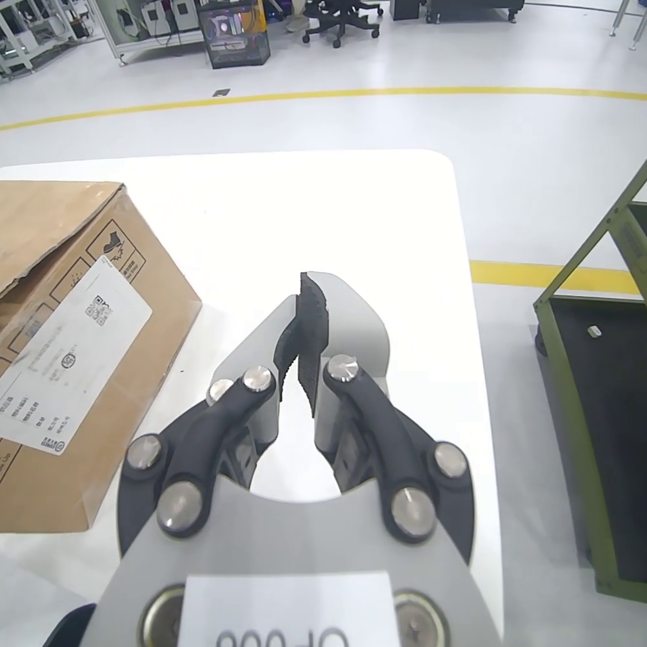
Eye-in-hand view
Input: What length does the paper label near (x=44, y=395) have? I need it in cm. Just the number.
Output: 12.6
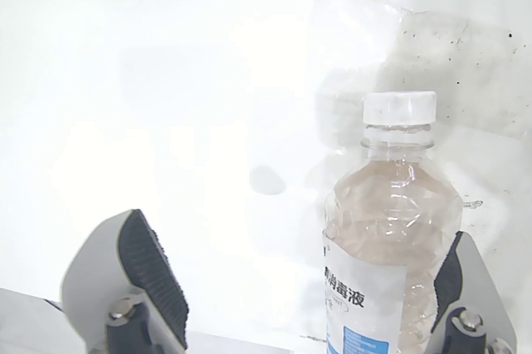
Input: What length does the white cap near (x=416, y=107) have? I need it in cm. Just the number.
Output: 2.8
